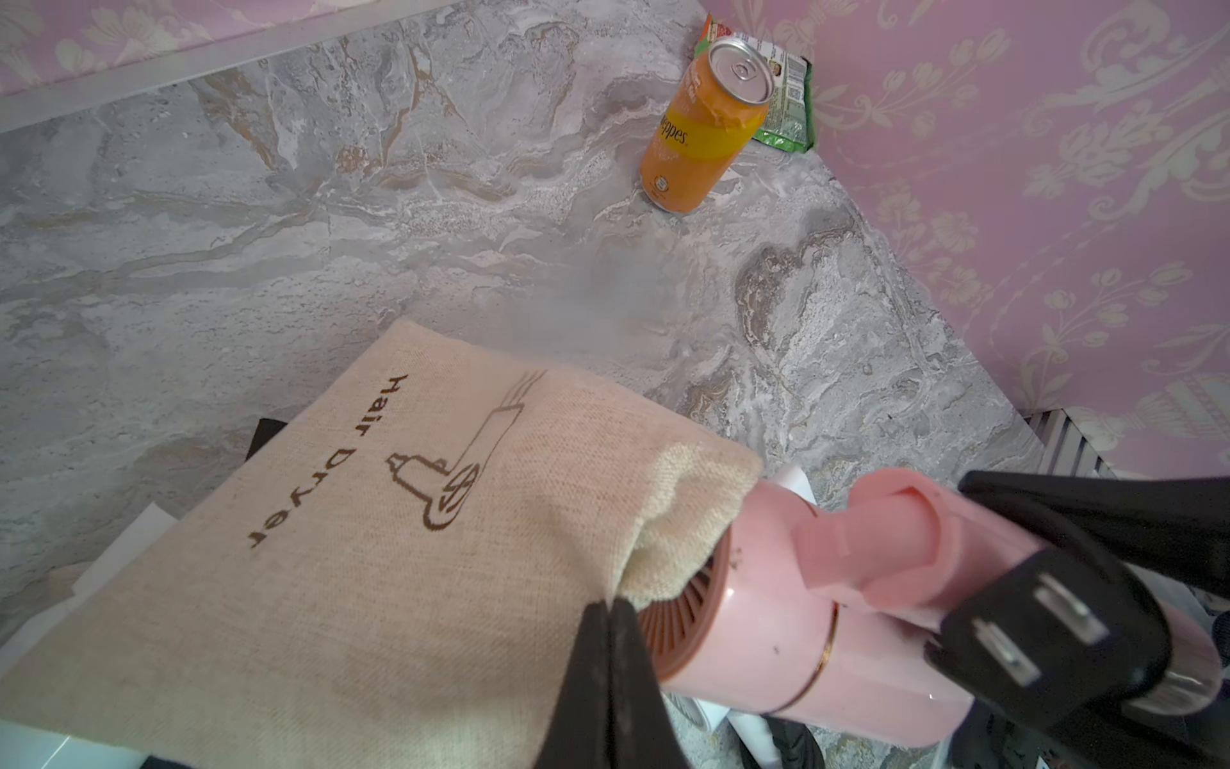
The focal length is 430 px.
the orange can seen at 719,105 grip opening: 2.5 inches
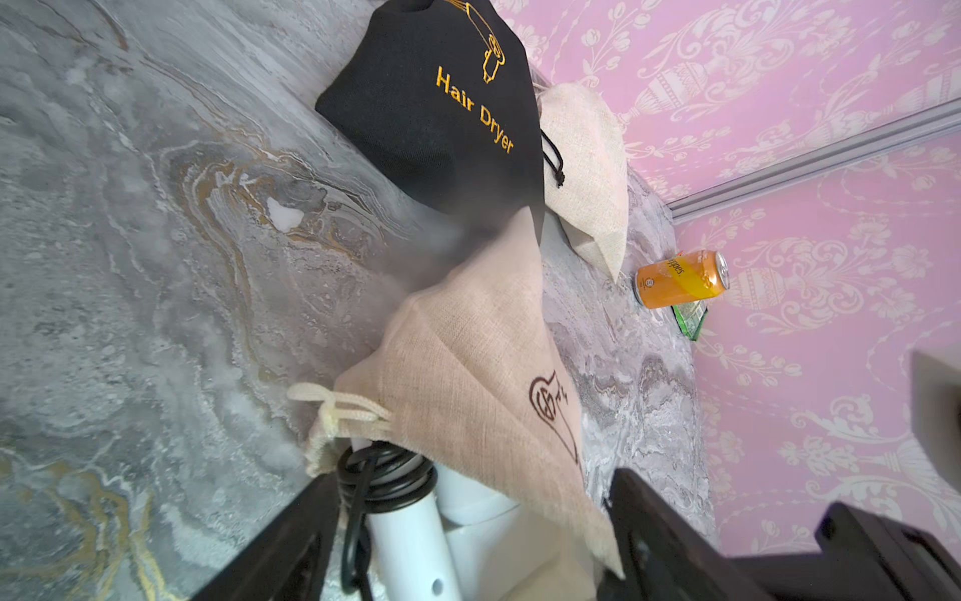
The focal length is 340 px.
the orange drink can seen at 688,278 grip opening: 2.5 inches
